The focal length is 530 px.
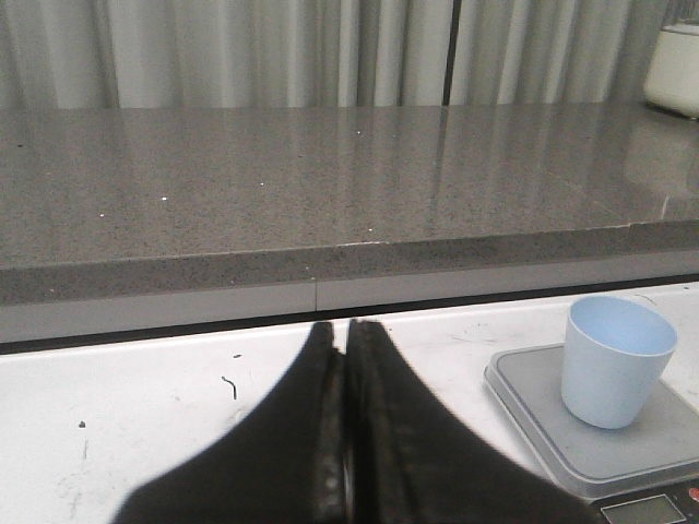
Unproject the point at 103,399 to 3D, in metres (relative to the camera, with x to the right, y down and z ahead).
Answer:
(-0.222, 0.145, 0.485)

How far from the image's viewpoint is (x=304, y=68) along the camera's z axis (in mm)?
1119

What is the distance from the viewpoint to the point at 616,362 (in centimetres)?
37.9

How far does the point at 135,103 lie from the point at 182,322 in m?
0.679

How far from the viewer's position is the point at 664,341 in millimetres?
391

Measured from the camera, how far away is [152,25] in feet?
3.430

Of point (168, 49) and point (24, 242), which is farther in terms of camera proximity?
point (168, 49)

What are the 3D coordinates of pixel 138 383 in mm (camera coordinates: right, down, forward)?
(-199, 137, 505)

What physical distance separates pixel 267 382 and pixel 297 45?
30.75 inches

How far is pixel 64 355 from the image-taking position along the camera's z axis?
1.761ft

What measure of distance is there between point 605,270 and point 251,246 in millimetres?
437

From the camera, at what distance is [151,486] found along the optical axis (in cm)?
6.0

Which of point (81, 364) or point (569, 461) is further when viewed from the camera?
point (81, 364)

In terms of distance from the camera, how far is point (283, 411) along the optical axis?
0.267ft

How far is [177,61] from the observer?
3.647 feet

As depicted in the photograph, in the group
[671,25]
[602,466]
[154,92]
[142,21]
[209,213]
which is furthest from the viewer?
[671,25]

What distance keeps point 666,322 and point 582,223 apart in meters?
0.246

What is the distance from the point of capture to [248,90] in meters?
1.135

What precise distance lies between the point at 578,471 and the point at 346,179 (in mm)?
471

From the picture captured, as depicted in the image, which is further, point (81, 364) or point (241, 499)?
point (81, 364)

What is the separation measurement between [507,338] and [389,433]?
0.540 meters

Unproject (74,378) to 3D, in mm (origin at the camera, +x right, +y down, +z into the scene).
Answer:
(-259, 132, 508)

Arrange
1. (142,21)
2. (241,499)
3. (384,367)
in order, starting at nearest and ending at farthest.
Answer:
(241,499)
(384,367)
(142,21)
